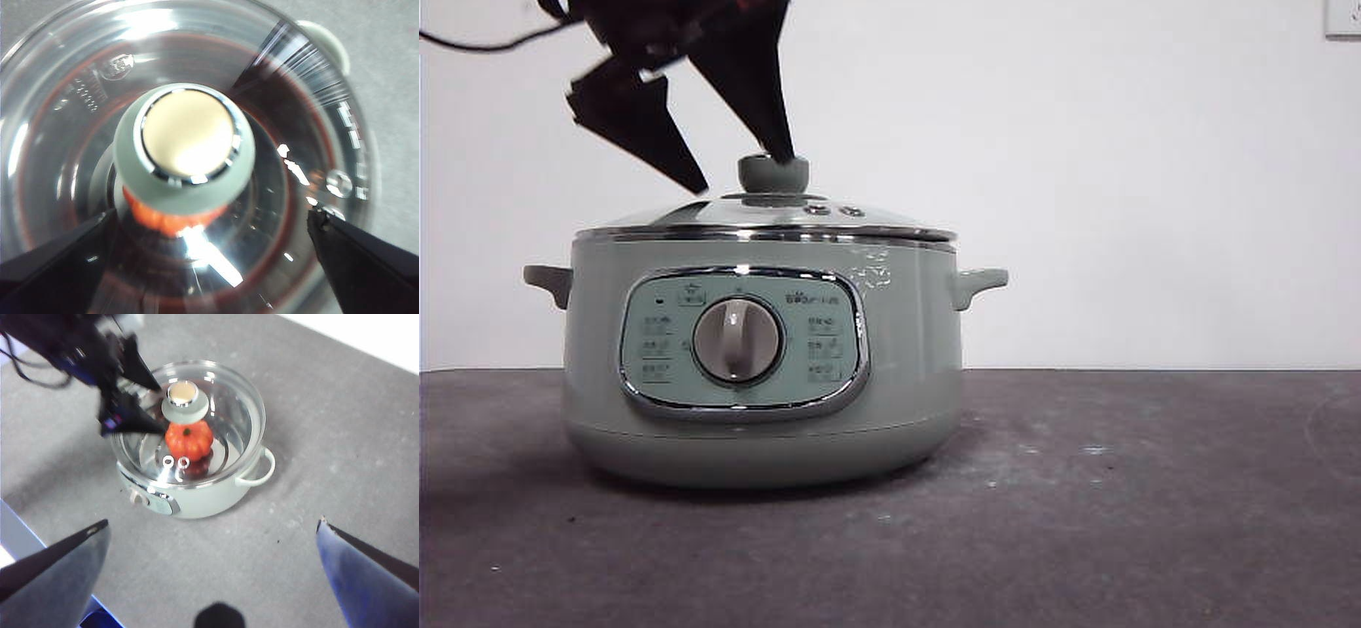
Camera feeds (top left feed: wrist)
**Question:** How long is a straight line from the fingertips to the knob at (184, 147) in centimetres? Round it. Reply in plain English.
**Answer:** 3 cm.

